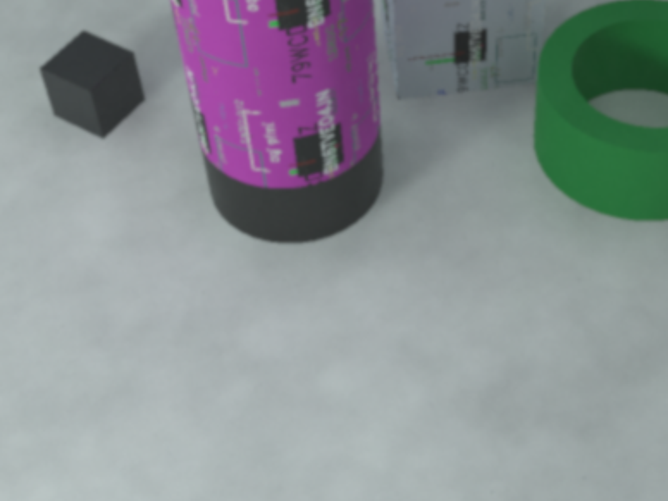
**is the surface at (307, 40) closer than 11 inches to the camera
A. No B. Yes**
A.

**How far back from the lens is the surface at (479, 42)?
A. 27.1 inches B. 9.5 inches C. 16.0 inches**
A.

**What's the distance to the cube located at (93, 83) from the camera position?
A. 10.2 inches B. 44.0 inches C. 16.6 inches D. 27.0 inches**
D.

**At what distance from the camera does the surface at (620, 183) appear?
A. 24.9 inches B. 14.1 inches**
A.

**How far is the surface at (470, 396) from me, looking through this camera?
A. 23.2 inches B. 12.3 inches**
A.

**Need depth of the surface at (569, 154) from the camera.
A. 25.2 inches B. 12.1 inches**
A.

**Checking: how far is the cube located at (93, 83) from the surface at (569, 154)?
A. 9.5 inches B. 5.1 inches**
A.

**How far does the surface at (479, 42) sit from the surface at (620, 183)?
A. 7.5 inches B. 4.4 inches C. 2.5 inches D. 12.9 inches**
B.

